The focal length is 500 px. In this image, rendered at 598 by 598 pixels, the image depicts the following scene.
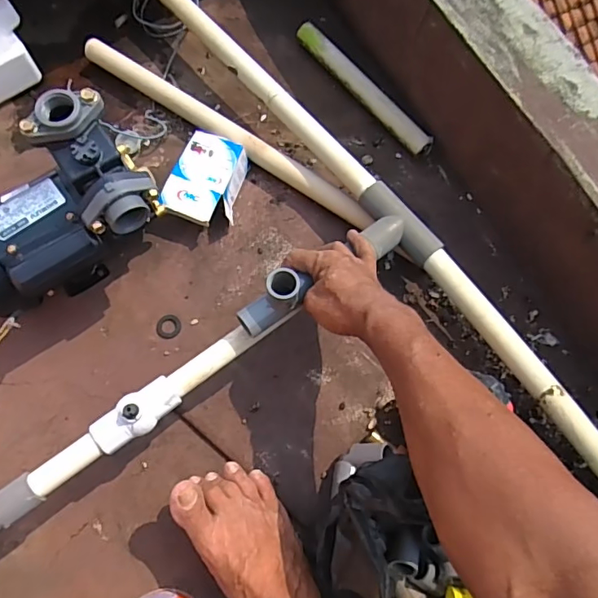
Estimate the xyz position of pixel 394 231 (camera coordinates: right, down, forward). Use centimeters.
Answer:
(11.6, -8.2, 60.3)

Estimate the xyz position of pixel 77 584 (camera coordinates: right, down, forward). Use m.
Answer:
(-0.246, 0.318, 0.553)

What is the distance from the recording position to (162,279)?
66.3 cm

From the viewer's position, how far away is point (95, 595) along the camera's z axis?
54.9cm

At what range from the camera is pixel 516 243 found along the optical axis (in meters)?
0.664

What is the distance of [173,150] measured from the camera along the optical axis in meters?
0.730

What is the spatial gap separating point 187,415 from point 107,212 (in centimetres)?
25.7

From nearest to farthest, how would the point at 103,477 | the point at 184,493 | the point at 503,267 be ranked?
1. the point at 184,493
2. the point at 103,477
3. the point at 503,267

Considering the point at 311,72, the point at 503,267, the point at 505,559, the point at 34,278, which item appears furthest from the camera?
the point at 311,72

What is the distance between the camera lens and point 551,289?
638 millimetres

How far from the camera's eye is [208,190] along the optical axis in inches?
25.81

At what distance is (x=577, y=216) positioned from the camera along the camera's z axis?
535 mm

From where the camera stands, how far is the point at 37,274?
532 mm

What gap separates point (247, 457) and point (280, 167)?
1.250 ft

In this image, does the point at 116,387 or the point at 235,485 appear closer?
the point at 235,485

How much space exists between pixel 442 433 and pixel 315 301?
0.188 metres

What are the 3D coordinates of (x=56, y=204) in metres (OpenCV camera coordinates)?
(-0.270, -0.105, 0.554)

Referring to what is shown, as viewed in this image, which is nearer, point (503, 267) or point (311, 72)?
point (503, 267)

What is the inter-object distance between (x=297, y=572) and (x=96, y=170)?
0.449 metres

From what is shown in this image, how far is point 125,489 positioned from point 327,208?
43.7cm

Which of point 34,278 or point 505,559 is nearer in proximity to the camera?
point 505,559

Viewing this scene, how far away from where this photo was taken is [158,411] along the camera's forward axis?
0.510 meters

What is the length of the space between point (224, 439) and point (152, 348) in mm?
148
